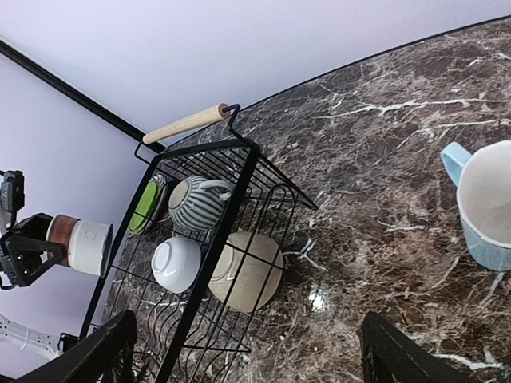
Operator: If this photo were flipped vertically, would the grey-striped mug @ (197,199) appear on the left or right side of the gripper?
Robot: Left
Operator: If you stood facing the lens, would the grey-striped mug @ (197,199) be on your right compared to the light-blue mug @ (481,175)?
Robot: Yes
